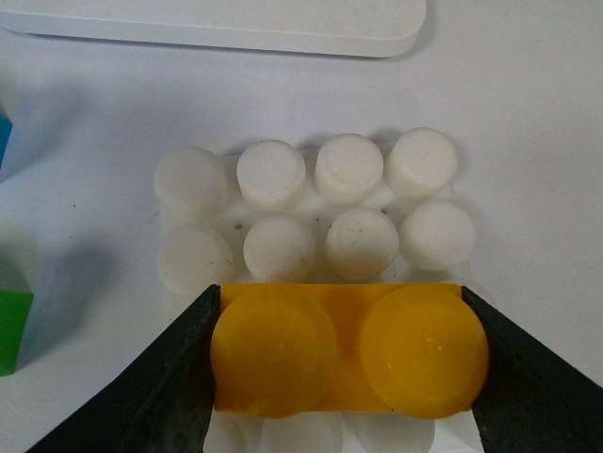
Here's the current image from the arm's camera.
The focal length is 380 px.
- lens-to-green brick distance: 139 millimeters.
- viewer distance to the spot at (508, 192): 181 millimeters.
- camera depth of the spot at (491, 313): 88 millimeters.
